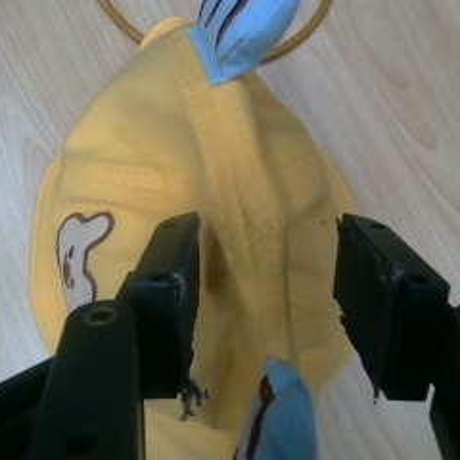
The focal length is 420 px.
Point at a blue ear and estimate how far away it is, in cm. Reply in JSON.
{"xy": [240, 27], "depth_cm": 10.9}
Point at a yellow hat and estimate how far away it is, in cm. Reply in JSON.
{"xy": [234, 140], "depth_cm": 9.4}
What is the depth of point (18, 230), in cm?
22.5
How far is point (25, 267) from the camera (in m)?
0.223
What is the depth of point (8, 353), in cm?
21.7
